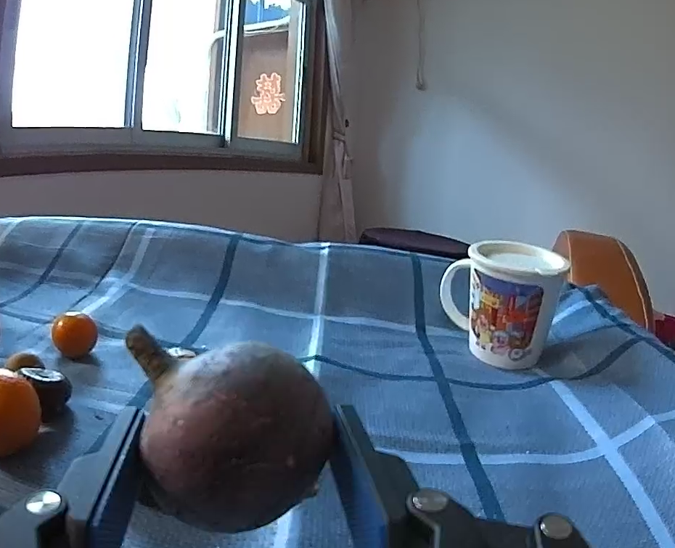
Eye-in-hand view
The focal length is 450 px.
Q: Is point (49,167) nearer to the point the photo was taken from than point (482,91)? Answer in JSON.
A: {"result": true}
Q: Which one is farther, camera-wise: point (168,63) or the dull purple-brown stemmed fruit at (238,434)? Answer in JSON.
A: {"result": "point (168,63)"}
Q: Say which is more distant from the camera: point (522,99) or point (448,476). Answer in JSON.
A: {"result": "point (522,99)"}
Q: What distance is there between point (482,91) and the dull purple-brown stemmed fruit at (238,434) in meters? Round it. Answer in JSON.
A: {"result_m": 2.6}
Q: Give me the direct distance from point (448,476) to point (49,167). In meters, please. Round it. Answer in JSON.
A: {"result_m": 1.4}
